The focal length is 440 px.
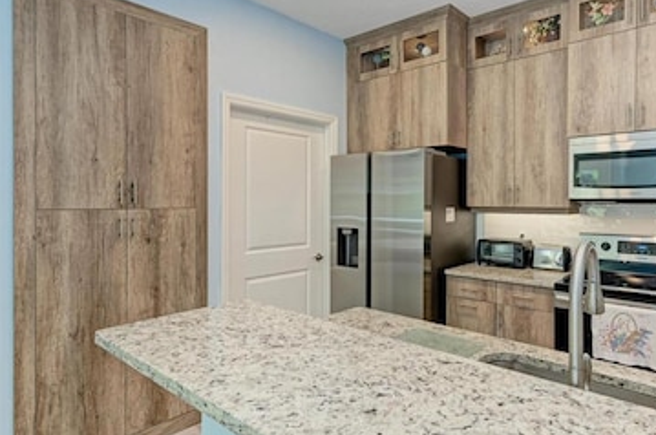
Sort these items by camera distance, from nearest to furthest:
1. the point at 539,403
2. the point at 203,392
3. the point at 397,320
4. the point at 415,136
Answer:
the point at 539,403 < the point at 203,392 < the point at 397,320 < the point at 415,136

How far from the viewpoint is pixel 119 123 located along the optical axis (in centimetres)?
258

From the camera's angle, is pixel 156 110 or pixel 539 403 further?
pixel 156 110

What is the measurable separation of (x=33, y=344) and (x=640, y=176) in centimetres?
335

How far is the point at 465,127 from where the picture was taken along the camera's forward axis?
3.37 metres

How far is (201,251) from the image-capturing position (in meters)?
2.92

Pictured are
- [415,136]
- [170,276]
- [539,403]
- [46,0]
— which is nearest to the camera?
[539,403]

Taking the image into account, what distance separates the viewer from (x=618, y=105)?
2498 millimetres

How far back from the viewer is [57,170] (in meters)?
2.40

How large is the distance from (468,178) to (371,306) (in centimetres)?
126

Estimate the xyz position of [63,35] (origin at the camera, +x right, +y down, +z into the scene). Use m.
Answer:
(-1.29, -0.91, 2.38)

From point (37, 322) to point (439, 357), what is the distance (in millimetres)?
2142

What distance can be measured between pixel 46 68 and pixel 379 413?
94.3 inches

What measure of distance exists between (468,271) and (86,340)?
2.36 m

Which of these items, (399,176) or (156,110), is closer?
(156,110)

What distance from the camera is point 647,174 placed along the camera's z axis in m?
2.38

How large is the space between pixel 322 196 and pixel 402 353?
2838 millimetres

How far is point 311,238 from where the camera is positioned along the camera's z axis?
372cm

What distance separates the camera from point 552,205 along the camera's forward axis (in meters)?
2.92

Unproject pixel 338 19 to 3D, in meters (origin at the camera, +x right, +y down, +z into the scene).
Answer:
(0.11, -1.52, 3.34)

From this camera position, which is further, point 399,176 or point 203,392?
point 399,176

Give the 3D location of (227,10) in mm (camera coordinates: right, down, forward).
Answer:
(-630, -1375, 2993)

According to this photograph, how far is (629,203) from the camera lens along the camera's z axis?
8.75 feet
